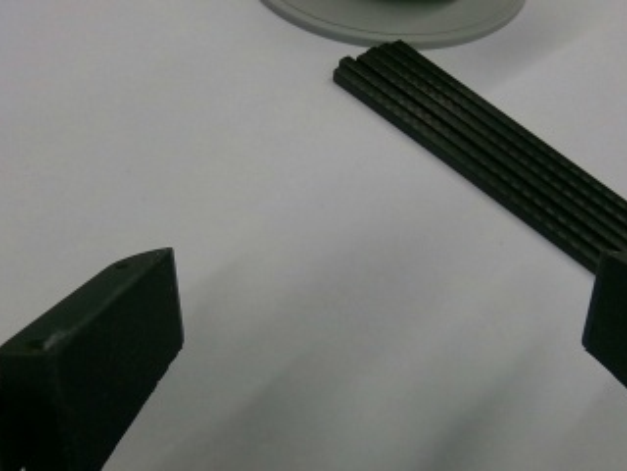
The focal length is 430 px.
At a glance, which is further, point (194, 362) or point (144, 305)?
point (194, 362)

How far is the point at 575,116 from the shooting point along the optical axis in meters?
0.174

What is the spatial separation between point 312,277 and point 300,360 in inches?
1.04

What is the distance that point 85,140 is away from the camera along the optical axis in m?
0.168

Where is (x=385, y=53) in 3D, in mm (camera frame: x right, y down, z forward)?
(32, -81, 188)

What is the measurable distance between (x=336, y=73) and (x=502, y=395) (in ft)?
0.453

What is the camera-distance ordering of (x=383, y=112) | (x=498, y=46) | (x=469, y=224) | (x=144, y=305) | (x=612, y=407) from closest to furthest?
(x=144, y=305)
(x=612, y=407)
(x=469, y=224)
(x=383, y=112)
(x=498, y=46)

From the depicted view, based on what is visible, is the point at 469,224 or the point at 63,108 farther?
the point at 63,108

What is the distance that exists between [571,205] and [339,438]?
11.2 centimetres

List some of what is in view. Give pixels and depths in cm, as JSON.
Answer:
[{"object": "strip", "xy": [518, 167], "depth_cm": 15.4}]

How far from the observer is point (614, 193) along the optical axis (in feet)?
0.489

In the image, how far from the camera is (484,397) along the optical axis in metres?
0.117

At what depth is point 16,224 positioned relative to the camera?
0.487 feet

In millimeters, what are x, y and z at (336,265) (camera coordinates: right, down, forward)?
(8, 10, 139)

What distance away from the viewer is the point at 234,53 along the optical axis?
19.4 cm

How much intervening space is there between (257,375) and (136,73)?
14.2 cm

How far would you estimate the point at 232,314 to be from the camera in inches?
5.15

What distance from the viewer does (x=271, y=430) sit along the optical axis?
0.375 feet
